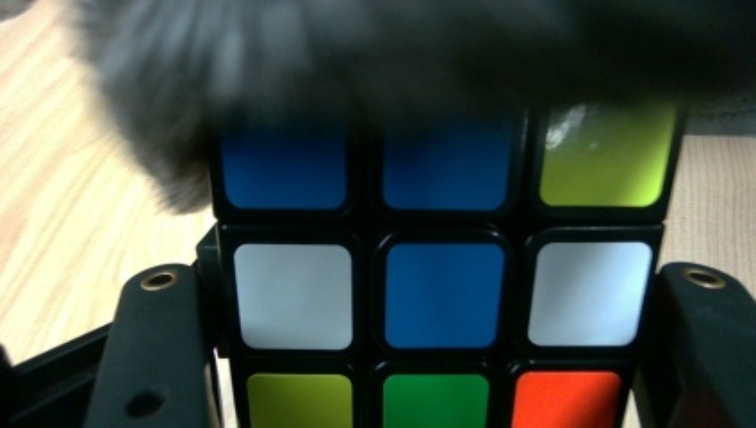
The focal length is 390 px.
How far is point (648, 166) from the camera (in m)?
0.061
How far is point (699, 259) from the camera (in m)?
0.148
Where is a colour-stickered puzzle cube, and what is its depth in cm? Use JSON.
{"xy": [439, 252], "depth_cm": 6.5}
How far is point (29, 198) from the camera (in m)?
0.205
